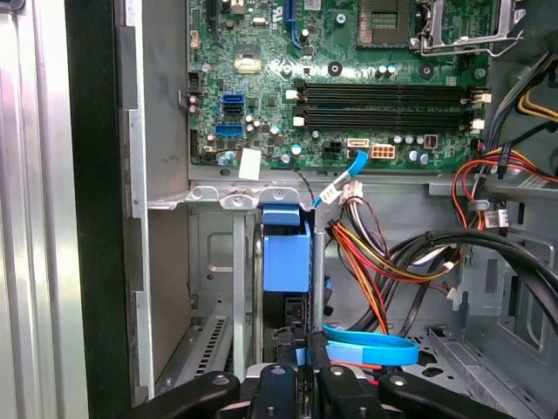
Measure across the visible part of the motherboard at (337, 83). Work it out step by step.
Physical size ≈ 24.1 cm
Edge pixels: (189, 82), (485, 85)
Size in the image = √((485 - 189)² + (85 - 82)²) = 296 px
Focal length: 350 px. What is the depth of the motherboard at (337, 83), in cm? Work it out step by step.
Distance from the camera = focal length × physical size / size in the image = 350 × 24.1 / 296 = 28.5 cm
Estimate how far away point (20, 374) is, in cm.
33.3
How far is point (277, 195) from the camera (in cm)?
15.2
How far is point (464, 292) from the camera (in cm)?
26.6
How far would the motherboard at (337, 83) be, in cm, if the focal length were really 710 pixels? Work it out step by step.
Distance from the camera = focal length × physical size / size in the image = 710 × 24.1 / 296 = 57.8 cm
